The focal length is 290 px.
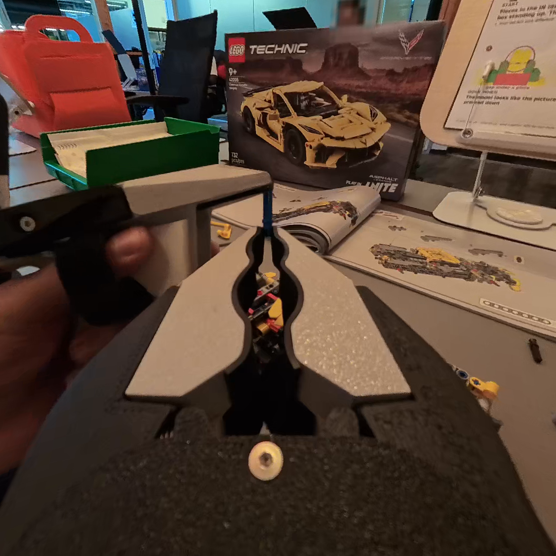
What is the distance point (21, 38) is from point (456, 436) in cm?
116.7

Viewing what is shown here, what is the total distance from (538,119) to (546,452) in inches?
14.71

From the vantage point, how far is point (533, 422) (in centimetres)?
21.7

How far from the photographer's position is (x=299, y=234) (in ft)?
1.30

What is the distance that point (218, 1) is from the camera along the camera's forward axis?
165.92 inches

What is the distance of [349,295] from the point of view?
9.2cm

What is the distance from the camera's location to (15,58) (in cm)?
72.5

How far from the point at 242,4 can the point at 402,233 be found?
17.662 ft

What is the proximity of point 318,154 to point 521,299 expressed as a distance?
1.307ft

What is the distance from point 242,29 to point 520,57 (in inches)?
206.54

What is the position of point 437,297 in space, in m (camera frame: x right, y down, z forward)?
(0.173, 0.020, 0.321)

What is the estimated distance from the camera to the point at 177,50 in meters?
1.31

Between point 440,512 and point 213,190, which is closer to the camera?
point 440,512

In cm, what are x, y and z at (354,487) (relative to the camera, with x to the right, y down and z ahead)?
(1.2, 3.3, 4.9)

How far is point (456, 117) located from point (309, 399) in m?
0.48

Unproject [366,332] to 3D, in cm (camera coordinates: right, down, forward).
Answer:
(2.4, 1.4, 8.1)

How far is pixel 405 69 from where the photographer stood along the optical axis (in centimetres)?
43.2

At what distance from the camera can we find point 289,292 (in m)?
0.10

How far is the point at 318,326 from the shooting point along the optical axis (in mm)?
82

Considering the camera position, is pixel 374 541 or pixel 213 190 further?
pixel 213 190
